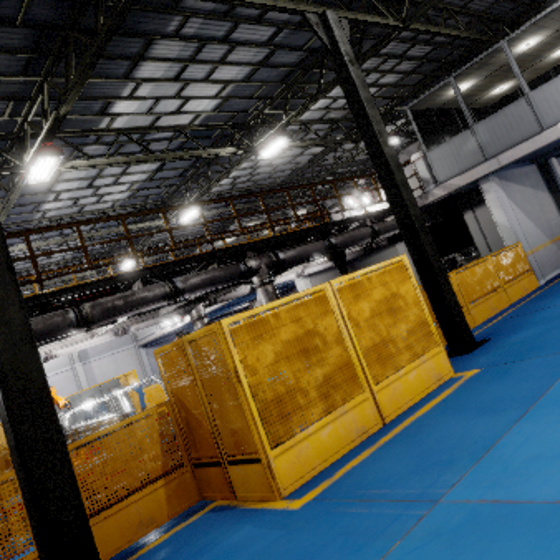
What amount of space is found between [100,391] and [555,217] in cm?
1721

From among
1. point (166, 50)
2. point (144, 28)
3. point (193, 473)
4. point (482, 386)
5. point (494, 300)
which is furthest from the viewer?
point (494, 300)

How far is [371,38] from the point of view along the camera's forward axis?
51.6ft

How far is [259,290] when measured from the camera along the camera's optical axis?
13.7 meters

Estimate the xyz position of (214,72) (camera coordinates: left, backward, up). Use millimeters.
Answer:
(1812, -14689, 5939)

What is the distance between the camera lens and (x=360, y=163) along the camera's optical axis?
32.3 metres

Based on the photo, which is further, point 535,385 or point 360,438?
point 360,438

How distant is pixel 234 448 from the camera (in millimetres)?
7368

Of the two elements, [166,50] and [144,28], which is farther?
[166,50]

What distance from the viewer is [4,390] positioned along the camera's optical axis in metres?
6.12

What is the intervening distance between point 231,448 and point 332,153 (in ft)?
73.8

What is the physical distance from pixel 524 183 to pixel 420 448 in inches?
542

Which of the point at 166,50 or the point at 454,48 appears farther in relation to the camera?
the point at 454,48

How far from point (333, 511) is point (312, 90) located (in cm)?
1570

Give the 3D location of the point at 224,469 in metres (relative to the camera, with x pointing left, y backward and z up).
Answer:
(0.68, -7.65, -2.47)

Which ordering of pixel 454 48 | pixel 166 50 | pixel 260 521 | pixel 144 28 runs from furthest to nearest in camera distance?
pixel 454 48 > pixel 166 50 > pixel 144 28 > pixel 260 521

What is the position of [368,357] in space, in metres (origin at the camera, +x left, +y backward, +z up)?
(-1.42, -8.36, -1.15)

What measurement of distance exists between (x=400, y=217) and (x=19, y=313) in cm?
736

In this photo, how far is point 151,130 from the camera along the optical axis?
1702 cm

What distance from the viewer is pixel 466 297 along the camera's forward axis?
13.4 meters

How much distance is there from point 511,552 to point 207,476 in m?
5.19

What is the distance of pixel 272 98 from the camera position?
1783cm

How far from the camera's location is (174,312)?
56.7ft
